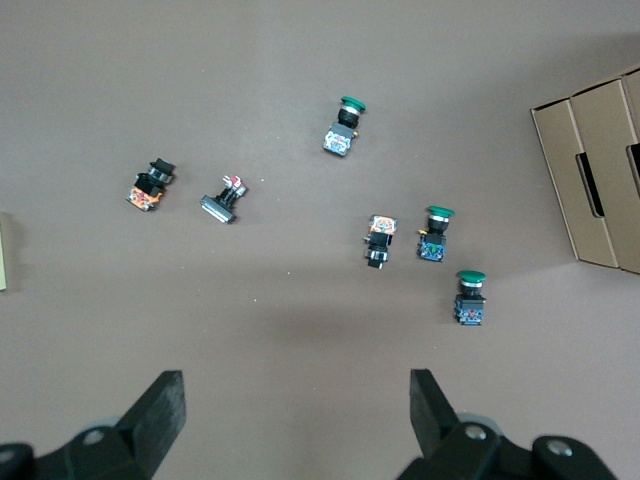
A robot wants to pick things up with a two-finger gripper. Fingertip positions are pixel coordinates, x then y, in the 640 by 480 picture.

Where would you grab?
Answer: [[360, 238], [396, 243]]

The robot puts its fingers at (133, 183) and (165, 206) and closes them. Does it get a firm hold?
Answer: Yes

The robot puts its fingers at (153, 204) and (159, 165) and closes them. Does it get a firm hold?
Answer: No

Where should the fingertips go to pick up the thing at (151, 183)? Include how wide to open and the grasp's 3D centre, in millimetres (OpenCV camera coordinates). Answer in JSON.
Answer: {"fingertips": [[139, 170], [170, 198]], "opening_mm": 60, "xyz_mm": [-247, -84, 568]}

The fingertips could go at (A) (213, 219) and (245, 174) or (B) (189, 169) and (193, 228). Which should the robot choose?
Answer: A

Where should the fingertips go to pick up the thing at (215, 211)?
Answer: [[228, 169], [230, 228]]

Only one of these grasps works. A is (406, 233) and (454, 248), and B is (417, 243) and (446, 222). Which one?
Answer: A

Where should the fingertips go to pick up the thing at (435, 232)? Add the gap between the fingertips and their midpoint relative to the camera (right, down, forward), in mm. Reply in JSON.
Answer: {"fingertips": [[414, 229], [449, 236]], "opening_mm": 54, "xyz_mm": [164, -13, 579]}

